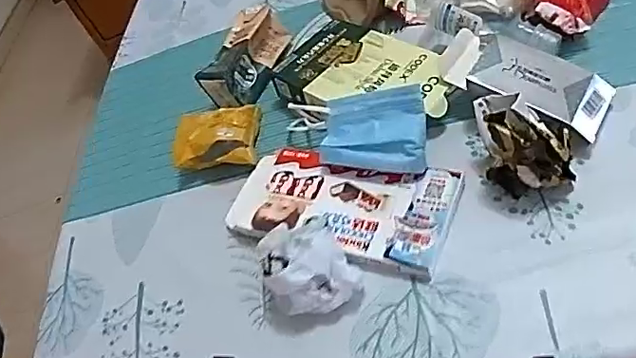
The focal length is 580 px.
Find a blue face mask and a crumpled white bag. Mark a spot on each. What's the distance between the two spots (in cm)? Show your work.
Blue face mask: pixel (376, 130), depth ≈ 42.5 cm
Crumpled white bag: pixel (308, 274), depth ≈ 37.1 cm
Gap in the image plane ≈ 11.0 cm
Depth gap = 42.5 - 37.1 = 5.4 cm
Total distance = sqrt(gap in the image plane^2 + depth gap^2) = sqrt(11.0^2 + 5.4^2) = 12.3 cm
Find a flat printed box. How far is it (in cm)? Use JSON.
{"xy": [346, 211], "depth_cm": 42.7}
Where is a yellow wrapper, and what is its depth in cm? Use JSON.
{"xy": [215, 139], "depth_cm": 47.9}
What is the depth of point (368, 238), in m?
0.408
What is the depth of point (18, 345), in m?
1.335
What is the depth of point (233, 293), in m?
0.429
